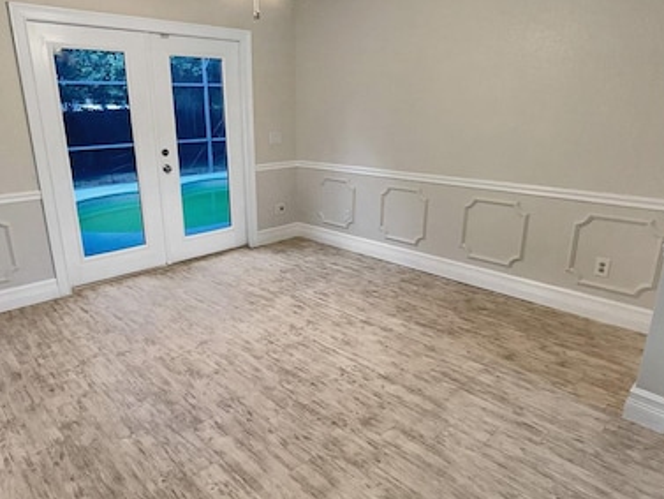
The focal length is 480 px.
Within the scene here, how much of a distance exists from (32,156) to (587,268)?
150 inches

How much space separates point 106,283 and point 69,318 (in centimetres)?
64

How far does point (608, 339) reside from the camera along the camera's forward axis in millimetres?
3053

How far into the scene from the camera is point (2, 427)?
2.10 m

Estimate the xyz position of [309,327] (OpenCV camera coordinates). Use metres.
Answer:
(-0.16, 0.51, 3.15)

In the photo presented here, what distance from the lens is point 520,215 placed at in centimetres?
351

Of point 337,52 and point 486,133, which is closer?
point 486,133

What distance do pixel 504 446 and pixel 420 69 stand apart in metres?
2.79

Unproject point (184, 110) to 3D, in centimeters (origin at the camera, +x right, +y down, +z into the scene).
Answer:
(-127, -118, 398)

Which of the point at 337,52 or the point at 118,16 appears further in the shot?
the point at 337,52

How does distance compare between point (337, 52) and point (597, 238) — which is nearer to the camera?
point (597, 238)

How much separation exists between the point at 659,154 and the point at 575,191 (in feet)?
1.58

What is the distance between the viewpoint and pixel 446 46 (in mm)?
3607

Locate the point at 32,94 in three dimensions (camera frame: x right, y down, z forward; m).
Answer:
(-2.02, -1.04, 3.07)

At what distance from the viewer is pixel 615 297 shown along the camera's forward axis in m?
3.21

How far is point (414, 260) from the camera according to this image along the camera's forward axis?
4225 mm

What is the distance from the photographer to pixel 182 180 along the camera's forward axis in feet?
13.6

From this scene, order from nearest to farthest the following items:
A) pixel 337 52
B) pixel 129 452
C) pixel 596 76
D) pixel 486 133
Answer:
pixel 129 452, pixel 596 76, pixel 486 133, pixel 337 52

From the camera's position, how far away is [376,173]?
14.2ft

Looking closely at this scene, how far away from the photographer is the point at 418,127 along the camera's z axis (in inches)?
154

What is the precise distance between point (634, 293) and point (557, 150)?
1.01 metres

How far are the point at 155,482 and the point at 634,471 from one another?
1927 millimetres

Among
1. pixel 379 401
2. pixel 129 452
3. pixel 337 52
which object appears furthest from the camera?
pixel 337 52
